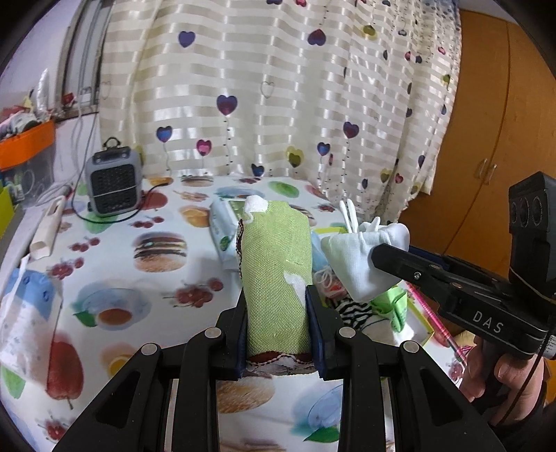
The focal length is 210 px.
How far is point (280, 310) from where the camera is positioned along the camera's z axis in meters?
0.091

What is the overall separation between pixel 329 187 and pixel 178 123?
59.6 cm

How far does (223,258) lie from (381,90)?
802mm

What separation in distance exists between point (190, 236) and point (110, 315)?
19.8cm

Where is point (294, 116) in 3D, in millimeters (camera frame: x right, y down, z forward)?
(55, -377, 598)

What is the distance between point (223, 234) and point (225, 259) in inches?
2.09

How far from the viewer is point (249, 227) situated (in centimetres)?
12.1

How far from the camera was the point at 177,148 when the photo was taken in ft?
1.660

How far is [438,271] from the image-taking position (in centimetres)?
10.2

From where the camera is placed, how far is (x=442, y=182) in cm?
76.3

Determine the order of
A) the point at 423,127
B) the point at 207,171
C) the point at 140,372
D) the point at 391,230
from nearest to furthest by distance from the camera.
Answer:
the point at 140,372 < the point at 391,230 < the point at 207,171 < the point at 423,127

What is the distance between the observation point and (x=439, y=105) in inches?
23.63

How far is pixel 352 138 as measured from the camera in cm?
71.5

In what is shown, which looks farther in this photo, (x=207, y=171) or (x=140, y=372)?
(x=207, y=171)

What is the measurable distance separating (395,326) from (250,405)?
0.213 m

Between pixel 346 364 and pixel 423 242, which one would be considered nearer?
pixel 346 364

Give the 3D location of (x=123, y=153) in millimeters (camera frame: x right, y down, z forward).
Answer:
(-279, -149, 292)

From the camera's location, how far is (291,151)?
0.686 metres

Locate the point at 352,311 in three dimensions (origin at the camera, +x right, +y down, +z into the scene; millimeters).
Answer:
(95, 95, 247)

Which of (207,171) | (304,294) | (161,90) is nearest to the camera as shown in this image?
(304,294)

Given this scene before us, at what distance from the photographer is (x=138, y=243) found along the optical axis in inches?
12.19

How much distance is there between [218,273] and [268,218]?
0.208 metres

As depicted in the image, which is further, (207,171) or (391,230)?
(207,171)
